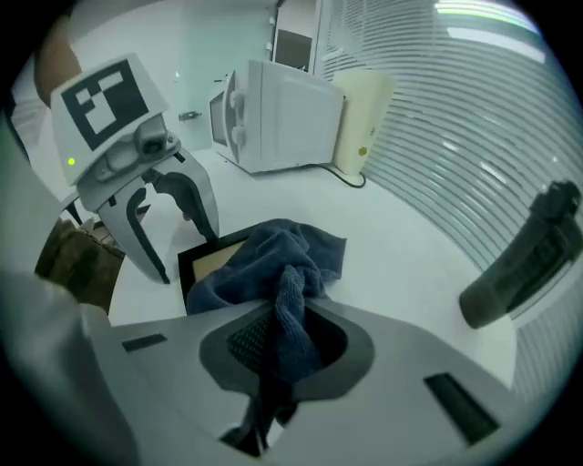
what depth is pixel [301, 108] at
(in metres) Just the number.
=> 0.253
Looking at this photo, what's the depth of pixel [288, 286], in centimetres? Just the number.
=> 9.4
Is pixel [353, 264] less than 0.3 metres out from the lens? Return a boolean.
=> True
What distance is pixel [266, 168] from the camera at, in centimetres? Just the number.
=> 31.3
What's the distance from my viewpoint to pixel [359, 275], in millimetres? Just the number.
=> 153
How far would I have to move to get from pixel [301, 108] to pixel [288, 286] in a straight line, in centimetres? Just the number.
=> 35.7
